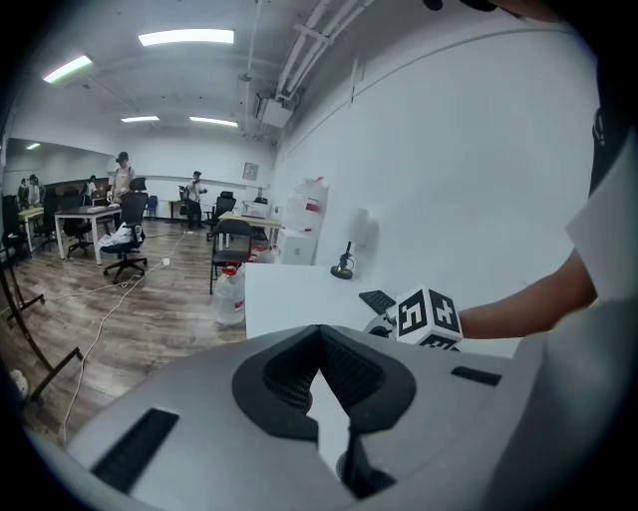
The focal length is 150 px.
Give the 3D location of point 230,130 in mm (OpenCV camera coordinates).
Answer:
(-2712, -3915, 3592)

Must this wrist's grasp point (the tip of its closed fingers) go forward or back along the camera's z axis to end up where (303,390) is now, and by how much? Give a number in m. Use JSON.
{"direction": "back", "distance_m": 0.032}

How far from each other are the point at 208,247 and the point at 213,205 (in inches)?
91.95

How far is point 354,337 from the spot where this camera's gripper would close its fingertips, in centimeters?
3.0

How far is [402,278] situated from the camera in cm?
59.9

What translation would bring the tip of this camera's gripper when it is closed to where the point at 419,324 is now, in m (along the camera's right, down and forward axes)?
(0.114, 0.032, 0.038)

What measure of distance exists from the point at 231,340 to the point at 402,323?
1321 millimetres

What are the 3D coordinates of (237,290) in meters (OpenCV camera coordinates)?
(-0.644, 0.312, 1.135)

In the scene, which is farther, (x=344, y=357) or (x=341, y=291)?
(x=341, y=291)

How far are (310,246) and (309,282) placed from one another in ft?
2.17

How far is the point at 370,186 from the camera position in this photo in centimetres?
80.1

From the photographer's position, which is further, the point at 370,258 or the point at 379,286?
the point at 370,258

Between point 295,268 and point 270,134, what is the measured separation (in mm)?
4926

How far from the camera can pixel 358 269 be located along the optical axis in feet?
2.79

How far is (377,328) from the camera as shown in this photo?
243 mm

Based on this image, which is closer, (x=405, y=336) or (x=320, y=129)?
(x=405, y=336)

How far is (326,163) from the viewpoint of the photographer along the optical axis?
129.8cm

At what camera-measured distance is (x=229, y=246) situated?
10.004 ft

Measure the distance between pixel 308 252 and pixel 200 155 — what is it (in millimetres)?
5181

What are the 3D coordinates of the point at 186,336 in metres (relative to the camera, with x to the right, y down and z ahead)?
(-1.037, 0.674, 0.889)

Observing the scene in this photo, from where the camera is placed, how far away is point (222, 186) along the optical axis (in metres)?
4.19

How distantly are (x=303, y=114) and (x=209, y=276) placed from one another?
3.19 metres

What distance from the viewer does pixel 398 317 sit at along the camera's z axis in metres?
0.19

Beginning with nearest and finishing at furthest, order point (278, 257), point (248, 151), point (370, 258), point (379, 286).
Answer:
point (379, 286) < point (370, 258) < point (278, 257) < point (248, 151)

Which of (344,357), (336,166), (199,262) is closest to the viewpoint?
(344,357)

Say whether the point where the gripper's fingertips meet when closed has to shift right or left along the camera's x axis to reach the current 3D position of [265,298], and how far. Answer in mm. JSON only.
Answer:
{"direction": "left", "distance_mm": 182}

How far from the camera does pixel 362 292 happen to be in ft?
2.09
